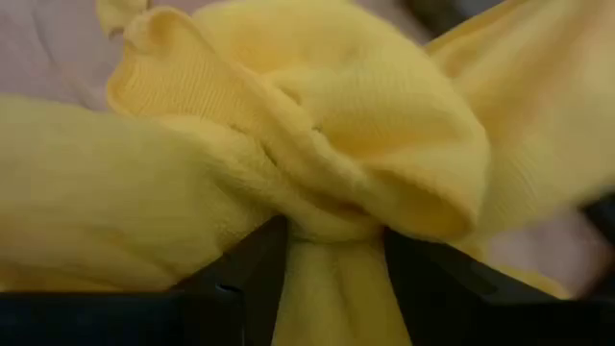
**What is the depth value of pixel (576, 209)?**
approximately 22.4 centimeters

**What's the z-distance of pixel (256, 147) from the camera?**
approximately 9.7 centimeters

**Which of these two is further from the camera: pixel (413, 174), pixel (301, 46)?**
pixel (301, 46)

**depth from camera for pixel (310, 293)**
approximately 10.8 centimeters

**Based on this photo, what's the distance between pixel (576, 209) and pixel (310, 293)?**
approximately 22.5 centimeters

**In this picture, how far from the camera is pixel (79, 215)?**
approximately 9.1 centimeters

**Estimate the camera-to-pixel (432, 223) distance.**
approximately 8.7 centimeters

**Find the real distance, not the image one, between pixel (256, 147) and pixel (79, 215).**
approximately 5.6 centimeters

